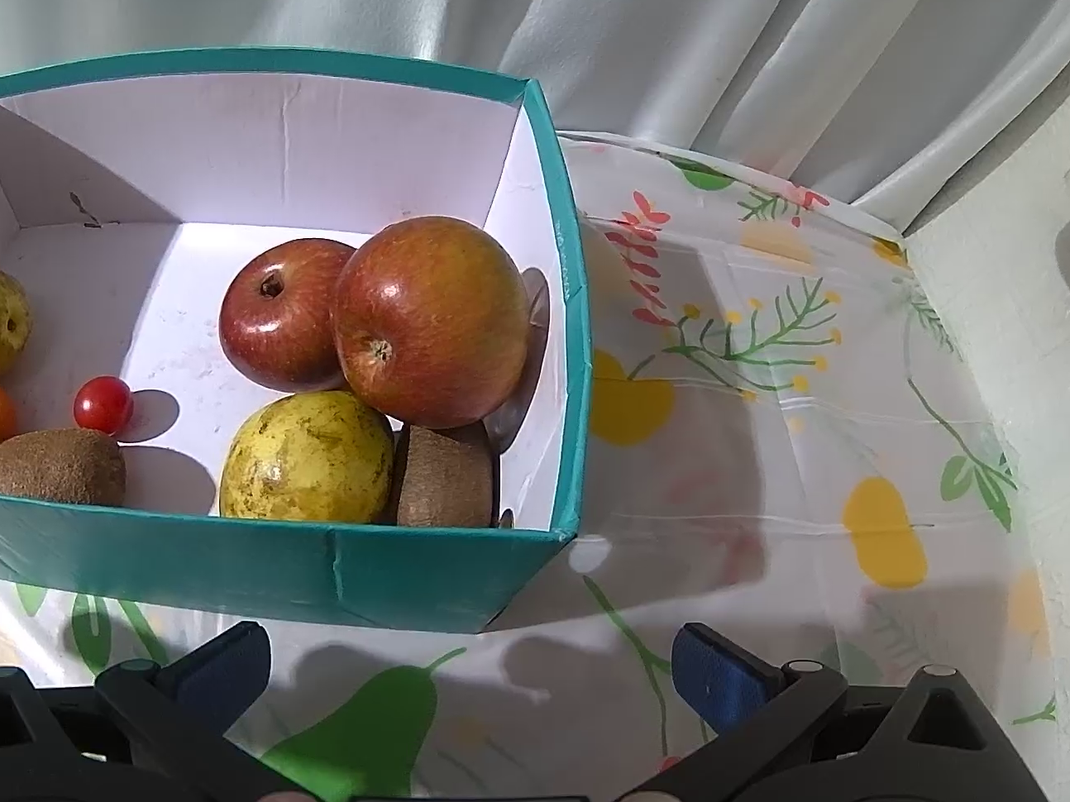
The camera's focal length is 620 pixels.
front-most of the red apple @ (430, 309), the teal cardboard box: The red apple
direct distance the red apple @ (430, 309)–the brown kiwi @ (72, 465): 5.5 inches
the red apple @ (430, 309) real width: 2.4 inches
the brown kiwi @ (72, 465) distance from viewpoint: 7.4 inches
